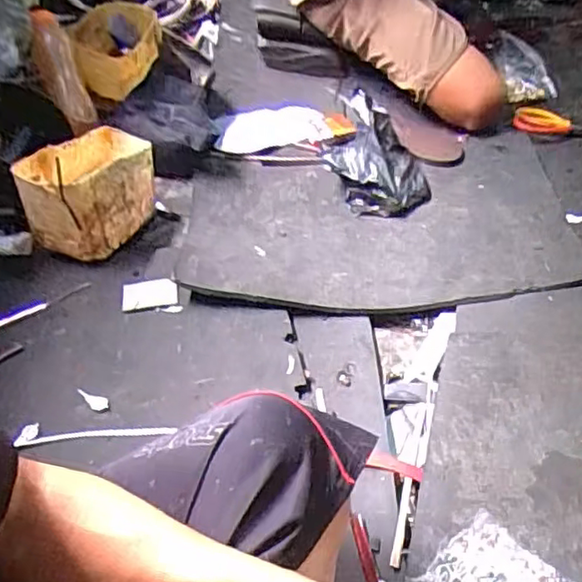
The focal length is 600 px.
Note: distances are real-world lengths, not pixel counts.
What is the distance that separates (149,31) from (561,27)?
926 mm

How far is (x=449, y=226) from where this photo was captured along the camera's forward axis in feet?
3.216

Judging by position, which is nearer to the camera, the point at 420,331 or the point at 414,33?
the point at 420,331

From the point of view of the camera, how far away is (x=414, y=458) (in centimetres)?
65.1

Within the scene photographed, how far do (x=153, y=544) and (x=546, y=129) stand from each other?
42.56 inches

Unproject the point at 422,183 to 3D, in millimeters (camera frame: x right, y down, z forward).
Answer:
(227, -175, 1067)

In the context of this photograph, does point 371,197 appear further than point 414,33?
No

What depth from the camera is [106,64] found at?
116.1 cm

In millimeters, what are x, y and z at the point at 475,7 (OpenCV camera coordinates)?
(441, -643, 1542)

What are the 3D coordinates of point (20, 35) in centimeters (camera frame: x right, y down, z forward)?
(-41.4, -38.1, 115.4)

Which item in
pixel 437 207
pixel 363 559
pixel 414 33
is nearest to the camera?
pixel 363 559

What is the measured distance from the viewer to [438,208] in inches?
40.27

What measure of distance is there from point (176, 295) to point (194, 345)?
87 mm

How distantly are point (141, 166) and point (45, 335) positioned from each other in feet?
0.921

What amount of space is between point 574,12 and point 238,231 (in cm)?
103.4

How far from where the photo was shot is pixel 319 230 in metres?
0.997

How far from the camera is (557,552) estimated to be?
53.0 centimetres

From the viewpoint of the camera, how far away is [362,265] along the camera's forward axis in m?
0.925

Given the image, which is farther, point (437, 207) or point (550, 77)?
point (550, 77)

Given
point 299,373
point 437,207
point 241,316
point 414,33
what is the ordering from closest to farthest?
point 299,373, point 241,316, point 437,207, point 414,33

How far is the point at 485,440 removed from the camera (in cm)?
64.4

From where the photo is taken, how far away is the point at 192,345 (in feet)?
2.620

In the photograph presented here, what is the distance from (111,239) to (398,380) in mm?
448
